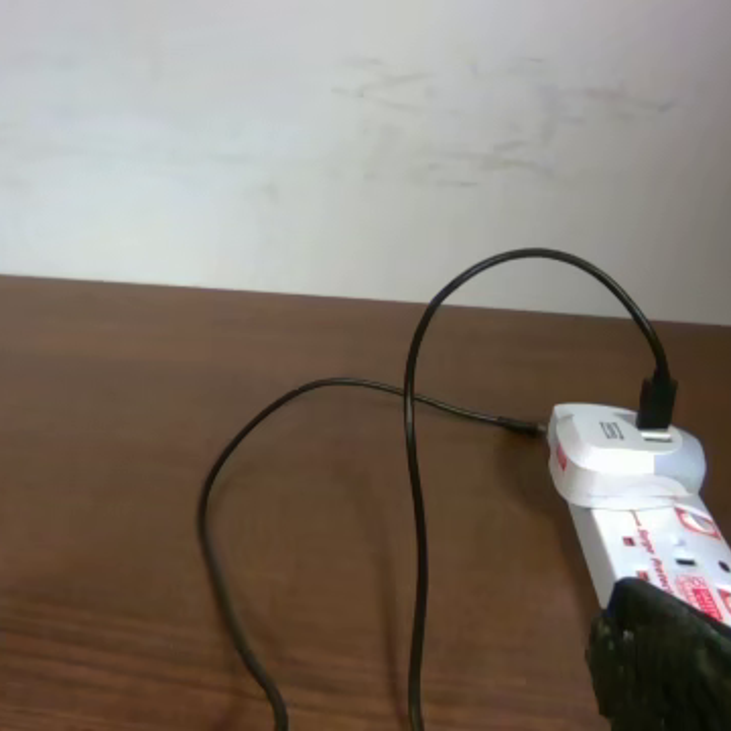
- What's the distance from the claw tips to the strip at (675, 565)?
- 10.9 in
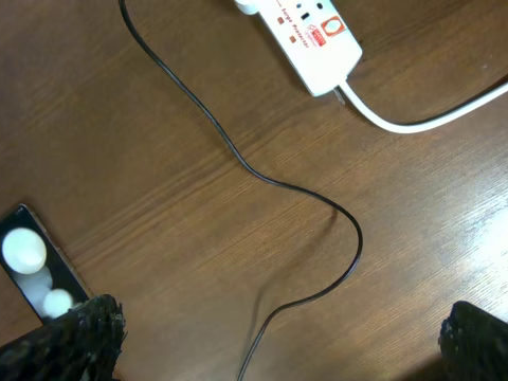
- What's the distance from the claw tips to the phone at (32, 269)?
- 17.3 in
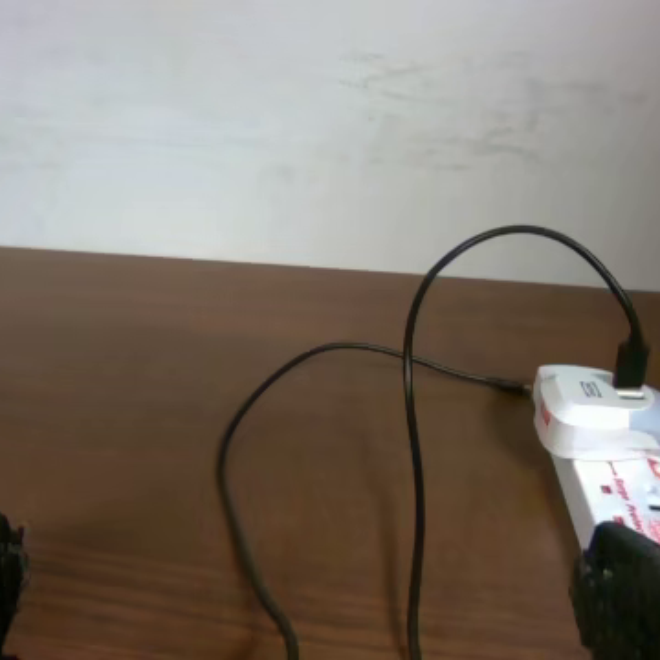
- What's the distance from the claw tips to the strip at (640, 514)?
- 10.8 in
